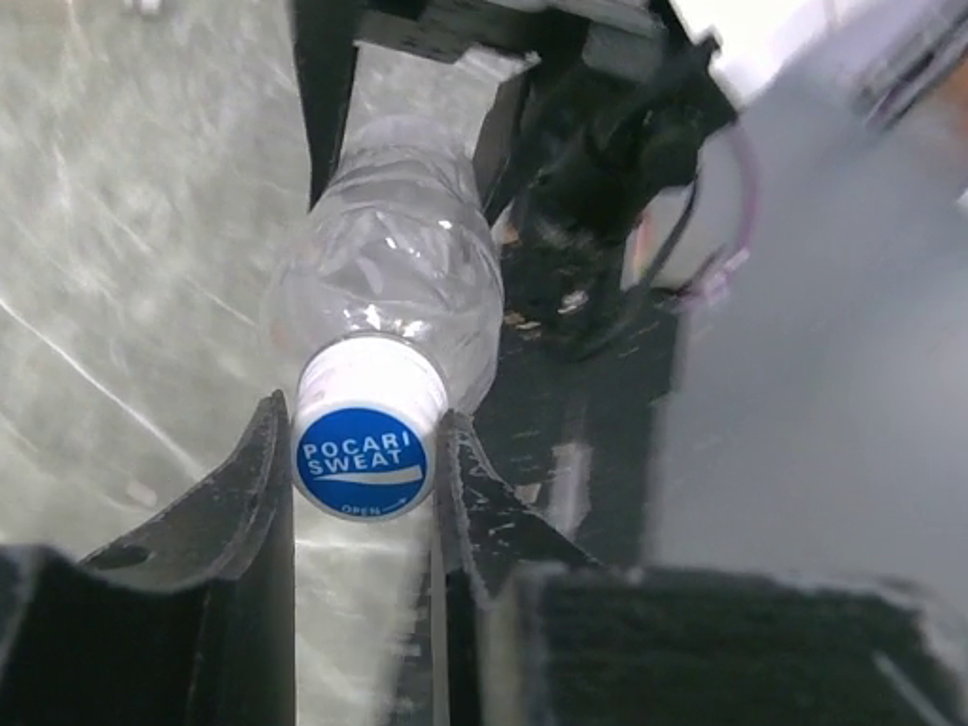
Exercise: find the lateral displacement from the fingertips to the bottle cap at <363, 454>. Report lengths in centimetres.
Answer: left by 0.2 cm
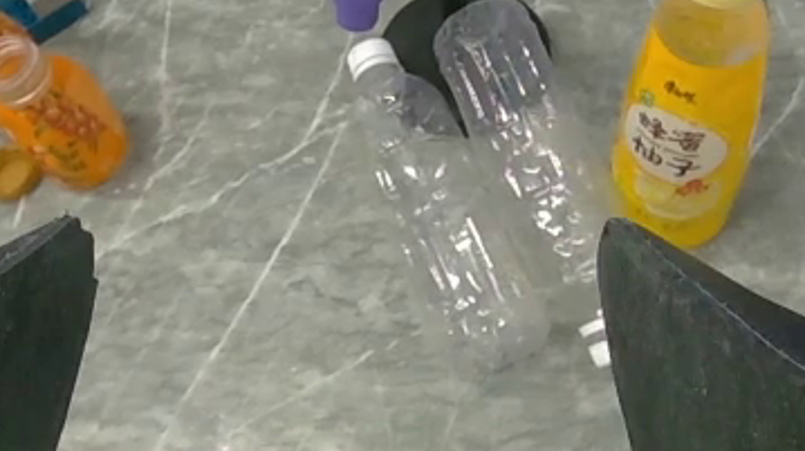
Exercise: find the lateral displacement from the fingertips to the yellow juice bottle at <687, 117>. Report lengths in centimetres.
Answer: right by 14.1 cm
